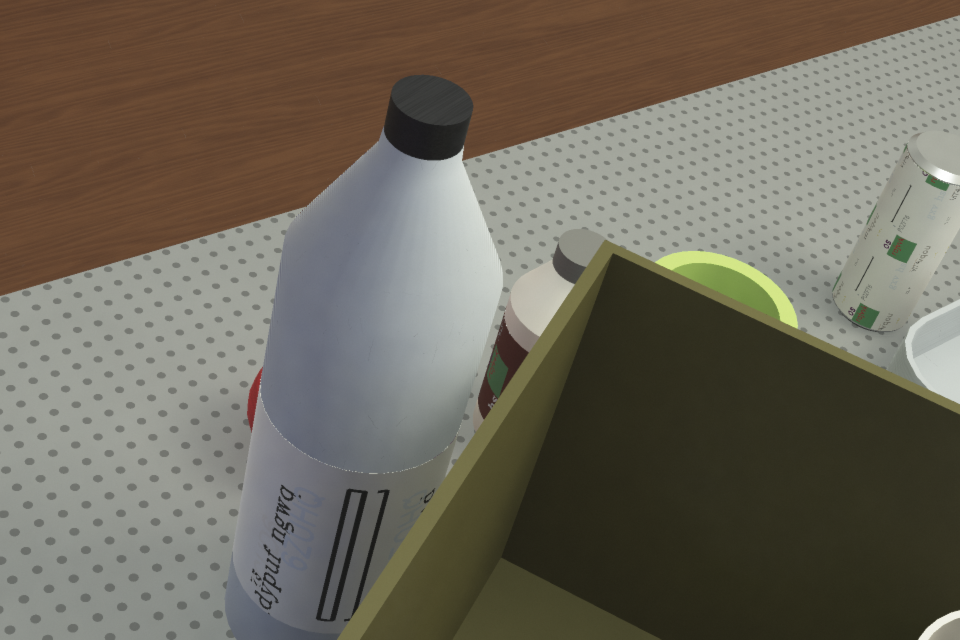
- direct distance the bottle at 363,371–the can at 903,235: 49 cm
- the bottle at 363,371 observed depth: 57 cm
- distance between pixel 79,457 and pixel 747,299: 42 cm
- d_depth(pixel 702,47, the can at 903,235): 170 cm
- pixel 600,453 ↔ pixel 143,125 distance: 157 cm
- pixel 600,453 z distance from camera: 71 cm
